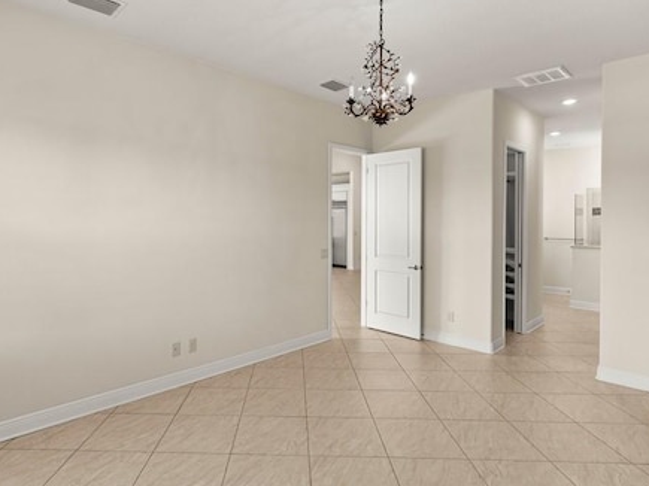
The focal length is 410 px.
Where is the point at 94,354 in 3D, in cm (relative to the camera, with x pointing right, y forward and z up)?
(-173, 292, -83)

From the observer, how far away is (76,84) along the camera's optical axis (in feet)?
8.89

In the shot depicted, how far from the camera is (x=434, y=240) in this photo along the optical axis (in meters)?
4.97

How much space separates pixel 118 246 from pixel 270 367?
189 centimetres

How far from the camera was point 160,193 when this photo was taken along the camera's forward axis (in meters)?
3.24

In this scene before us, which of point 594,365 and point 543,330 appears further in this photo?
point 543,330

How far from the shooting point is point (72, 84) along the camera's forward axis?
2.69 meters

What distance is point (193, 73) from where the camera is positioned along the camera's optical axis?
341cm

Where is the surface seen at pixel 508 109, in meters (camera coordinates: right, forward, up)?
(2.09, 4.86, 1.56)

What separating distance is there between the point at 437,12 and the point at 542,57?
140cm

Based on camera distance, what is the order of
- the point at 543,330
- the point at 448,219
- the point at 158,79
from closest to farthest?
the point at 158,79
the point at 448,219
the point at 543,330

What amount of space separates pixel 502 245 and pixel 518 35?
2.36m

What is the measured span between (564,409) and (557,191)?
5980 mm

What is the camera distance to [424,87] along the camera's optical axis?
4368 millimetres

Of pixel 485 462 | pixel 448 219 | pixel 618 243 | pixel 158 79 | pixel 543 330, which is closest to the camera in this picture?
pixel 485 462

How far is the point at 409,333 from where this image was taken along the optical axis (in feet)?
16.7

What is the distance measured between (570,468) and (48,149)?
3.86 m

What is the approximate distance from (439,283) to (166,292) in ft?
10.2

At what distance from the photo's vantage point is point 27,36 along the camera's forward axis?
2.46 metres

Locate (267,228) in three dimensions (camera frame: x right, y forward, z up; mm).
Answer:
(-606, 4164, 154)

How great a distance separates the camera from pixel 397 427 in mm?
2995

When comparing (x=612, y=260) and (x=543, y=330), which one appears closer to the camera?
(x=612, y=260)

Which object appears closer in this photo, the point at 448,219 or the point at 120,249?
the point at 120,249
